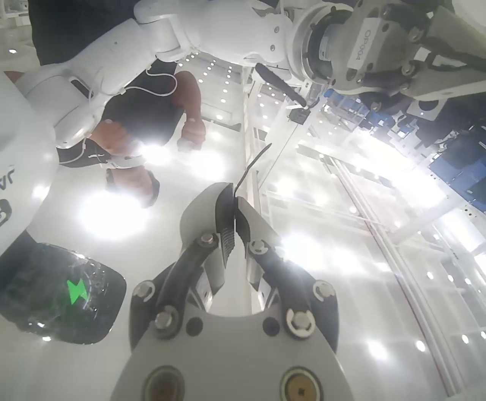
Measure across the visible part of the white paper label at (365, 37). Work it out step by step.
Actual span ≈ 3.7 cm
Edges: (354, 68), (373, 18)
Span in pixels = √((373 − 354)² + (68 − 18)²) = 53 px
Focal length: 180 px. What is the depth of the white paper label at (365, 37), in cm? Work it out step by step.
Distance from the camera = focal length × actual span ÷ span in pixels = 180 × 3.7 ÷ 53 = 12.6 cm
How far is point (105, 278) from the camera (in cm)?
38.4
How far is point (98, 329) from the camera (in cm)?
33.2
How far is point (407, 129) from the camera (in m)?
3.585
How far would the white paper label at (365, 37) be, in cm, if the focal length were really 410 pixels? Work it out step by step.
Distance from the camera = focal length × actual span ÷ span in pixels = 410 × 3.7 ÷ 53 = 28.6 cm
